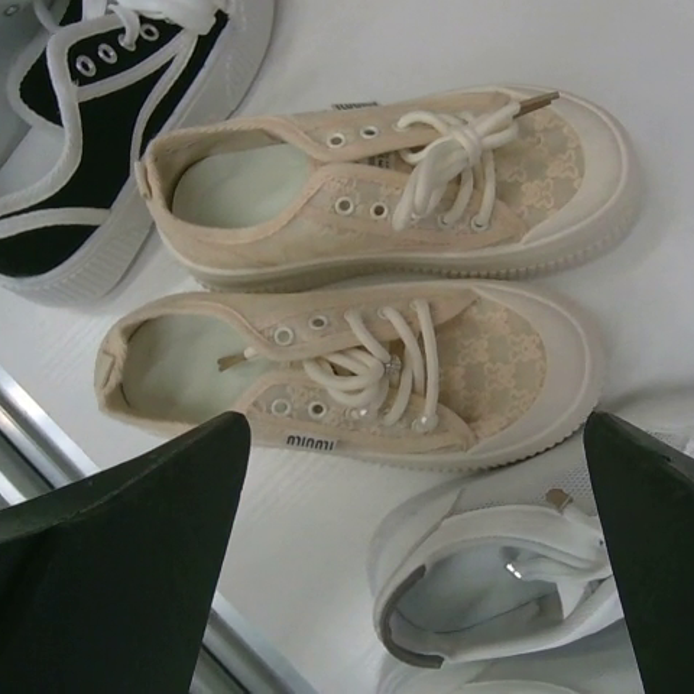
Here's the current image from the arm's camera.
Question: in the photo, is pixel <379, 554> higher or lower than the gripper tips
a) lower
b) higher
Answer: a)

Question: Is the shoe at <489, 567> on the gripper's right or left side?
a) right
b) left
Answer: a)

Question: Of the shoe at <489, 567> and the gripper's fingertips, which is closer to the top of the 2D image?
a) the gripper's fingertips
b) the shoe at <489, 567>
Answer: a)

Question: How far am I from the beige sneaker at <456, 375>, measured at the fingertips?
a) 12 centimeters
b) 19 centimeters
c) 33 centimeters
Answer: a)

